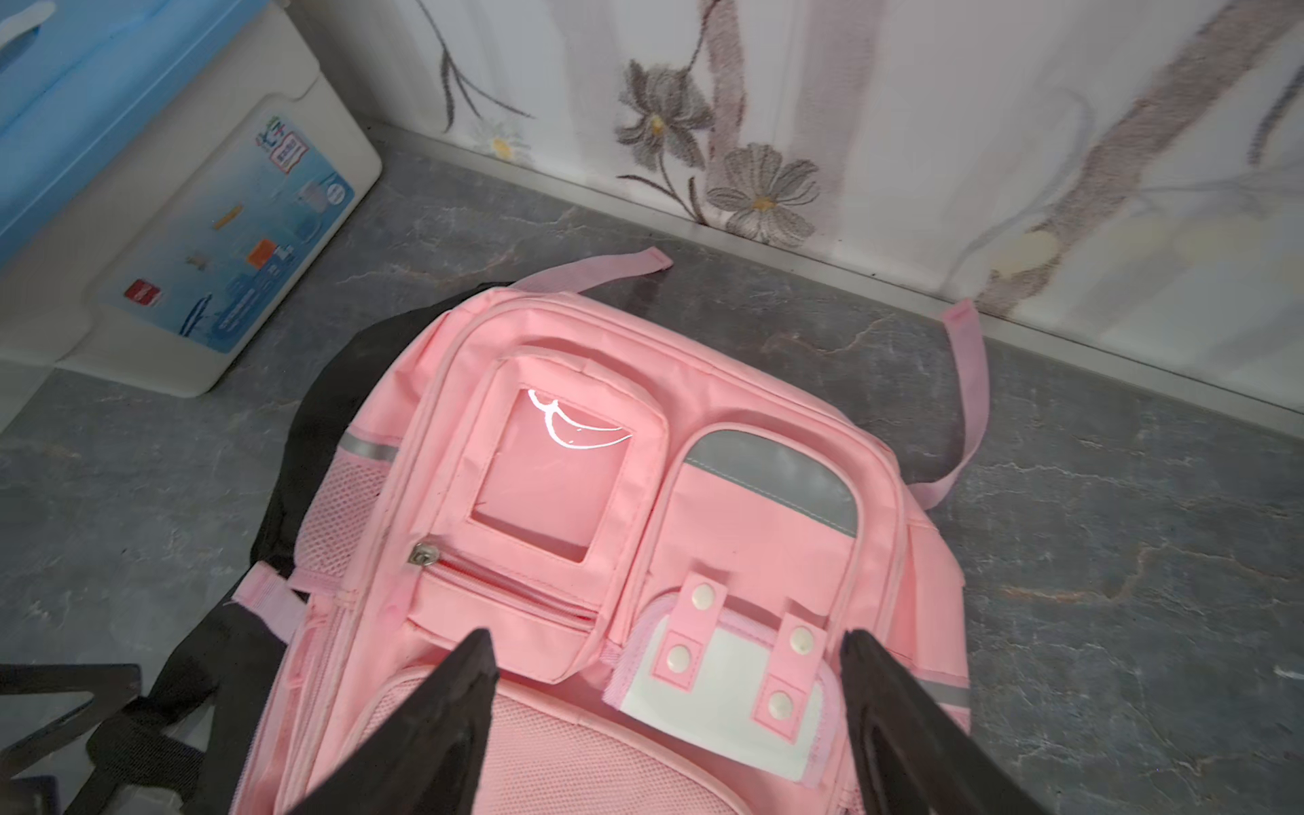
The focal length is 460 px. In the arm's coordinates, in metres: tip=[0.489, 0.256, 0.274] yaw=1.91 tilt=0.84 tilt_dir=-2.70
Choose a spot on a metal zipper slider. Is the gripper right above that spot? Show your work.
Metal zipper slider: pixel (423, 555)
Where the gripper would land: (697, 617)
Error right in the image ≈ -0.144 m
Error up in the image ≈ 0.028 m
Image right, in the arm's axes = (cos(yaw), sin(yaw)) = (cos(1.91), sin(1.91)) = (-0.333, 0.943)
Image up, in the arm's axes = (-sin(yaw), cos(yaw)) = (-0.943, -0.333)
Move = error right × image right + error up × image up = -0.144 × (-0.333, 0.943) + 0.028 × (-0.943, -0.333) = (0.022, -0.145) m
Target = tip + move = (0.489, 0.256) + (0.022, -0.145) = (0.511, 0.111) m
Length of the move = √(0.022² + (-0.145)²) = 0.147 m
Lined up (within 0.02 m)? 0.147 ≥ 0.02, so no
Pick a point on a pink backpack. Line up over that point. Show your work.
Pink backpack: pixel (586, 490)
Where the gripper would land: (697, 617)
Error right in the image ≈ -0.061 m
Error up in the image ≈ 0.062 m
Image right, in the arm's axes = (cos(yaw), sin(yaw)) = (cos(1.91), sin(1.91)) = (-0.333, 0.943)
Image up, in the arm's axes = (-sin(yaw), cos(yaw)) = (-0.943, -0.333)
Move = error right × image right + error up × image up = -0.061 × (-0.333, 0.943) + 0.062 × (-0.943, -0.333) = (-0.038, -0.078) m
Target = tip + move = (0.489, 0.256) + (-0.038, -0.078) = (0.451, 0.178) m
Length of the move = √((-0.038)² + (-0.078)²) = 0.087 m
Lined up before moving (within 0.02 m)? 0.087 ≥ 0.02, so no
